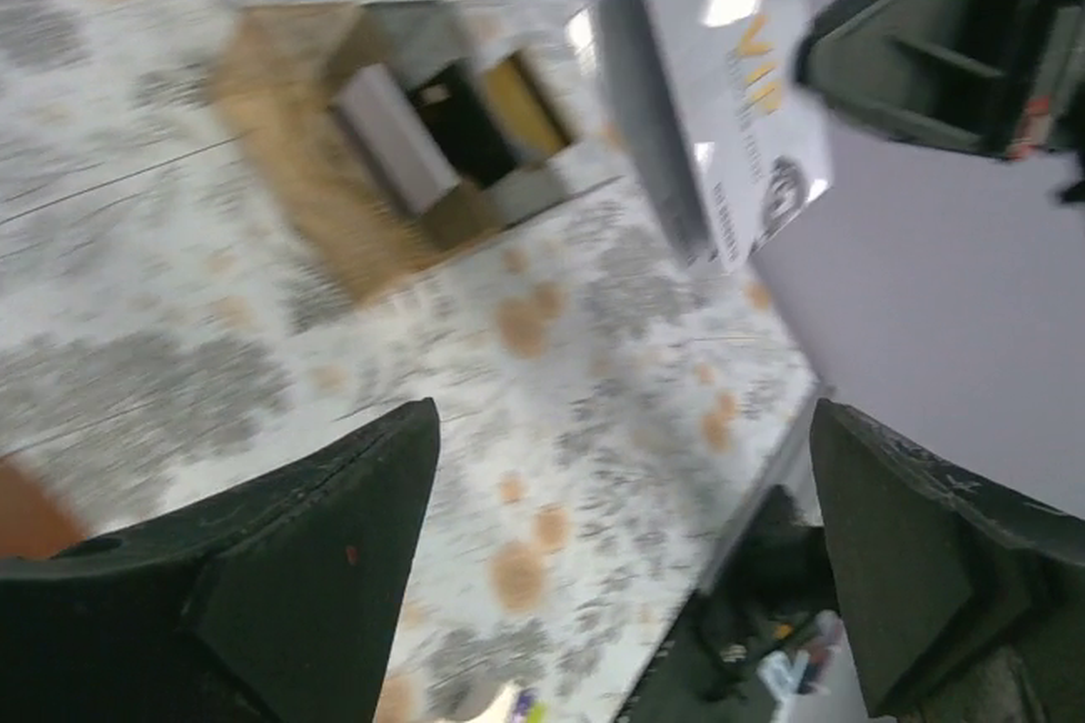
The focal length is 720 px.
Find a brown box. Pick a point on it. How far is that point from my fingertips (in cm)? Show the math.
Where the fingertips would meet: at (627, 420), depth ≈ 14.9 cm
Brown box: at (302, 45), depth ≈ 42.9 cm
Forward = object depth - fingertip depth = 42.9 - 14.9 = 28.0 cm
Right of the fingertips ≈ -19.9 cm
Down from the fingertips ≈ -18.9 cm
Straight-line distance = √(forward² + right² + down²) = √(28.0² + (-19.9)² + (-18.9)²) = 39.2 cm
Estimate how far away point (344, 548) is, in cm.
10.2
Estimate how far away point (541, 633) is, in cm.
43.0
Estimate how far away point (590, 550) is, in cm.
48.4
